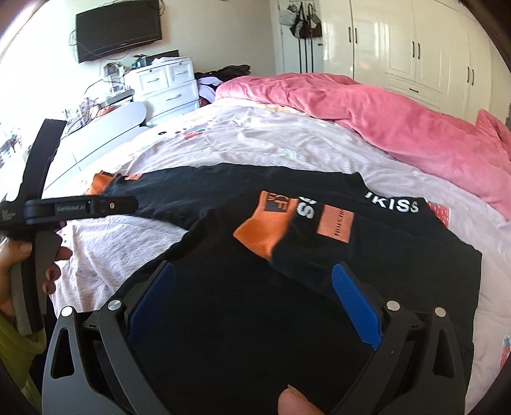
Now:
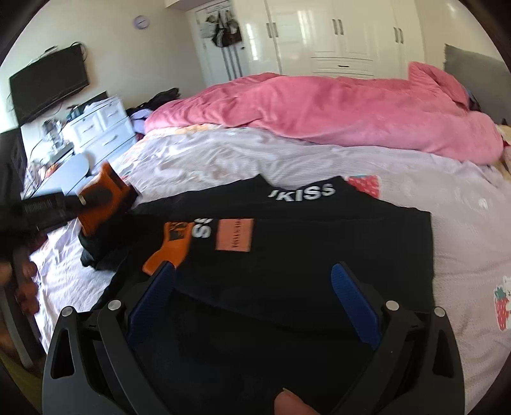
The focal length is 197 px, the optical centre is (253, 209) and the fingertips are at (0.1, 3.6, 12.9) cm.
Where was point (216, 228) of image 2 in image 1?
[320, 212]
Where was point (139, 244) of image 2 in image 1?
[224, 205]
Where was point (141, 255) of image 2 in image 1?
[228, 218]
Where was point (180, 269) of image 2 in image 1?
[280, 244]
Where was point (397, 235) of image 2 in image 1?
[458, 263]
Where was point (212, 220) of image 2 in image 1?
[316, 203]
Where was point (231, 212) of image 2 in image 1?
[329, 200]
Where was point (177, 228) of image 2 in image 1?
[277, 200]
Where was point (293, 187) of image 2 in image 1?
[384, 195]
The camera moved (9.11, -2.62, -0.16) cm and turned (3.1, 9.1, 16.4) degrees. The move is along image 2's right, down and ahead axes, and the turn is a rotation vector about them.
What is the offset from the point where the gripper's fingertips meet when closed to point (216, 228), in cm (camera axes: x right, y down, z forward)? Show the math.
Match in image 1: (320, 212)
Lens distortion: small
Corrected for the turn = (320, 212) rotated by (-3.1, -9.1, -16.4) degrees = (287, 208)
Parallax in x = 287 - 216 = 71 px
Pixels from centre = 287 - 253 = 34 px
Depth = (focal length · move right - pixels from centre · move ahead) / parallax = (197 · 9.11 - 34 · (-0.16)) / 71 = (1794.67 - (-5.44)) / 71 = 1800.11 / 71 = 25.4 cm
Right of the camera = (x - centre x) · depth / focal length = (216 - 253) · 25.4 / 197 = -4.8 cm
Down from the camera = (y - centre y) · depth / focal length = (228 - 209) · 25.4 / 197 = 2.4 cm
Offset = (right, down, depth) - fingertips = (-4.8, 2.4, 25.4) - (0.1, 3.6, 12.9) = (-4.9, -1.2, 12.5) cm
Is that point where the fingertips would close? no
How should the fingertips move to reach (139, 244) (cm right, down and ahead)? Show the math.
Match in image 1: (224, 205)
Lens distortion: too large to triangulate
Depth by eye ≈ 25.3 cm
Right of the camera ≈ -17.0 cm
Down from the camera ≈ 5.1 cm
Offset = (right, down, depth) - fingertips = (-17.0, 5.1, 25.3) - (0.1, 3.6, 12.9) = (-17.1, 1.5, 12.4) cm
Is that point where the fingertips would close? no
